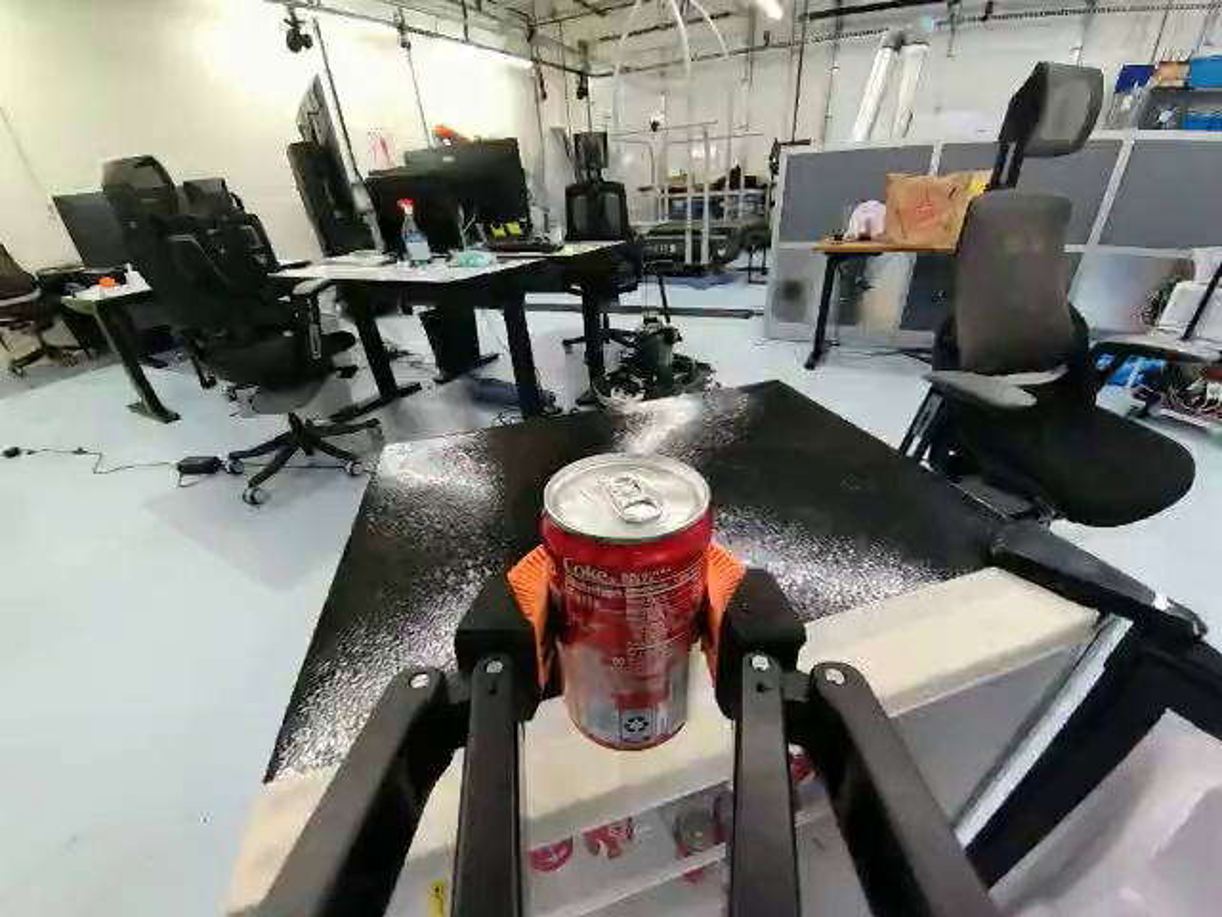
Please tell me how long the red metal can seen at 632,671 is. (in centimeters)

Approximately 11.2cm.

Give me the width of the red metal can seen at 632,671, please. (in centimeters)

Approximately 4.9cm.

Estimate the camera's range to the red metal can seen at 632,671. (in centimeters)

Approximately 15.7cm.

